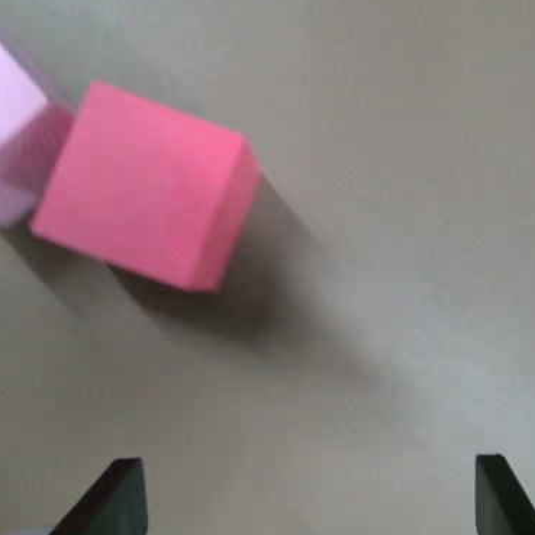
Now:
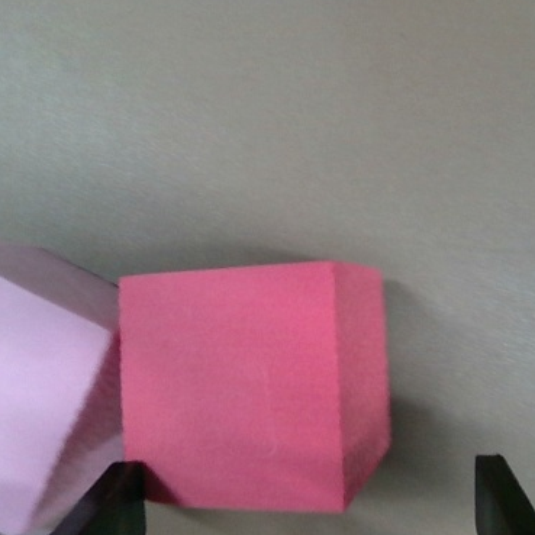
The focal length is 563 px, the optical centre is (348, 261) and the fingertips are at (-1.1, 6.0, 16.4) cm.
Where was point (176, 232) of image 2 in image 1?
[128, 77]
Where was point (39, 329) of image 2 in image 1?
out of view
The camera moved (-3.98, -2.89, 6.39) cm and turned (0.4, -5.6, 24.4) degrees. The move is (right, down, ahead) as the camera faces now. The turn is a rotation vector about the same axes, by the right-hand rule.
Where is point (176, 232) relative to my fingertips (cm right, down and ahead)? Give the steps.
Same point in image 1: (128, 77)
Lens distortion: small
With the camera's turn undone = (128, 77) rotated by (-0.4, 5.6, -24.4) degrees = (136, 180)
Parallax in y = 180 − 232 = -52 px
Pixels from centre = 180 − 261 = -81 px
Depth = (focal length × move down − pixels from centre × move ahead) ÷ parallax = (563 × (-2.89) − (-81) × 6.39) ÷ (-52) = (-1627.07 − (-517.59)) ÷ (-52) = -1109.48 ÷ (-52) = 21.3 cm
Right of the camera = (x − centre x) × depth ÷ focal length = (176 − 348) × 21.3 ÷ 563 = -6.5 cm
Down from the camera = (y − centre y) × depth ÷ focal length = (232 − 261) × 21.3 ÷ 563 = -1.1 cm
Offset = (right, down, depth) − fingertips = (-6.5, -1.1, 21.3) − (-1.1, 6.0, 16.4) = (-5.4, -7.1, 4.9) cm
Between the fingers? no
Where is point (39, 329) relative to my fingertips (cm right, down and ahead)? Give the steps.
Same point in image 1: out of view, so can't triangulate
Estimated depth ≈ 14.5 cm
Right of the camera = (x − centre x) × depth ÷ focal length = (39 − 348) × 14.5 ÷ 563 = -8.0 cm
Down from the camera = (y − centre y) × depth ÷ focal length = (329 − 261) × 14.5 ÷ 563 = 1.8 cm
Offset = (right, down, depth) − fingertips = (-8.0, 1.8, 14.5) − (-1.1, 6.0, 16.4) = (-6.9, -4.2, -1.9) cm
Between the fingers? no
